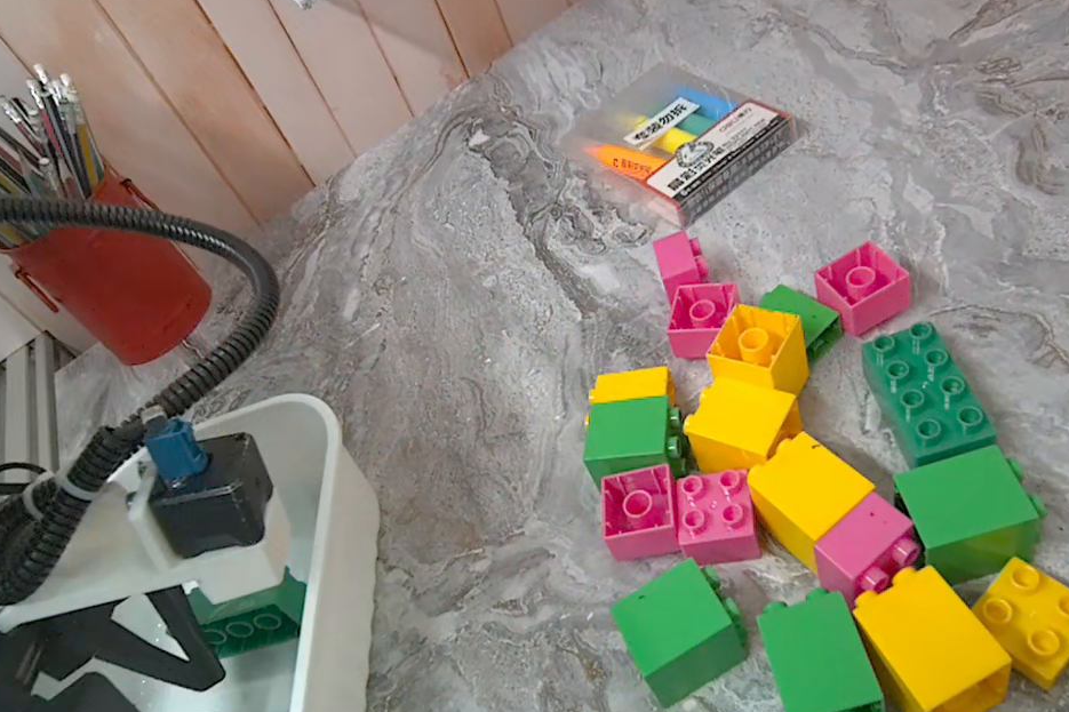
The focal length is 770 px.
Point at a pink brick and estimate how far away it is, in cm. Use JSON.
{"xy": [719, 537], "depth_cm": 31.9}
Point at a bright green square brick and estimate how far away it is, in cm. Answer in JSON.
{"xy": [811, 632], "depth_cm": 27.0}
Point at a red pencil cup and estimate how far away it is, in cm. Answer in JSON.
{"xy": [125, 280], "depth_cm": 57.2}
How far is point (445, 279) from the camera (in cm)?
53.2
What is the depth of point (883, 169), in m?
0.44
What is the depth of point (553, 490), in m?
0.39
